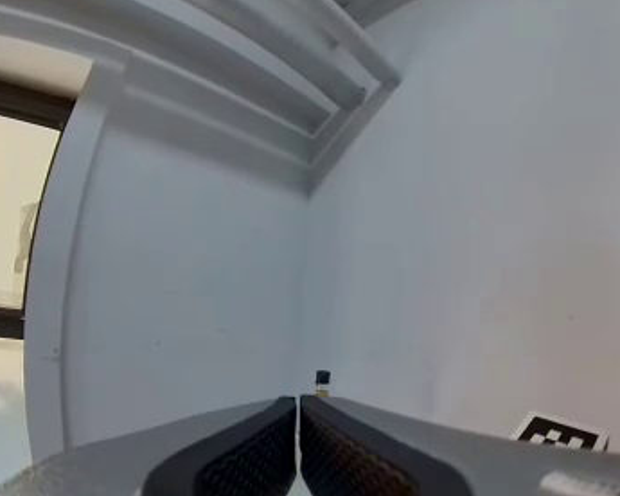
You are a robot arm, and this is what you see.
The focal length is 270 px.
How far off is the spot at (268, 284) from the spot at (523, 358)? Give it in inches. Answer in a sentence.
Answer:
That's roughly 38 in.
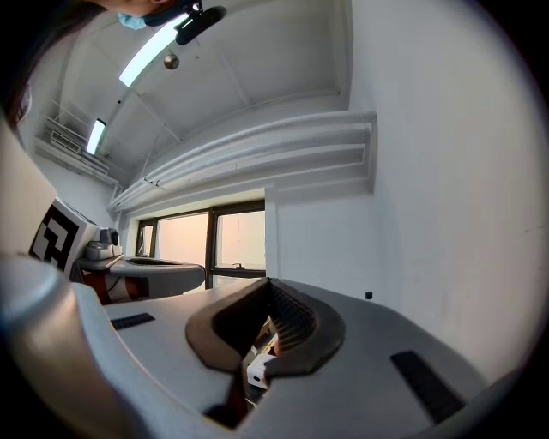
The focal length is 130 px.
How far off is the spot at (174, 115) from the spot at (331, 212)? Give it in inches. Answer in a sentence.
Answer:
That's roughly 115 in.
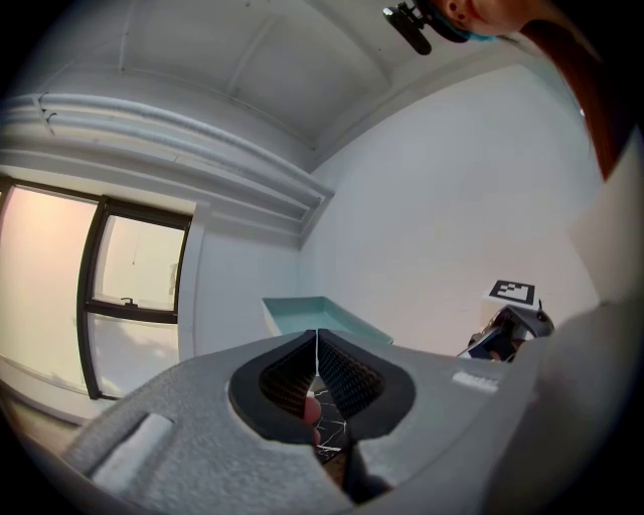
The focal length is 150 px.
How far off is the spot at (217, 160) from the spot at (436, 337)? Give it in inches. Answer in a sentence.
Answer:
That's roughly 68 in.
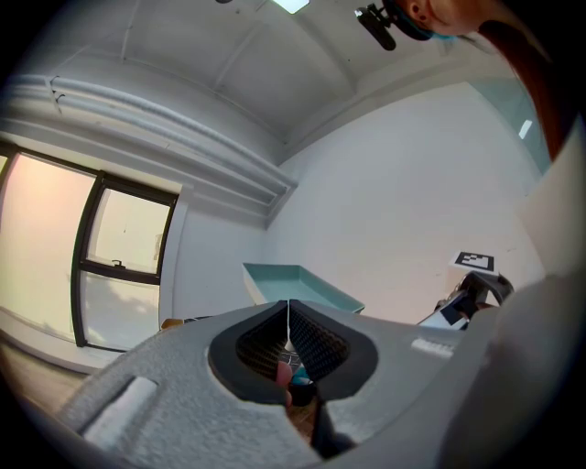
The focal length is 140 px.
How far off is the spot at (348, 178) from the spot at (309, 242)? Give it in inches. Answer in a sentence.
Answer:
That's roughly 26 in.
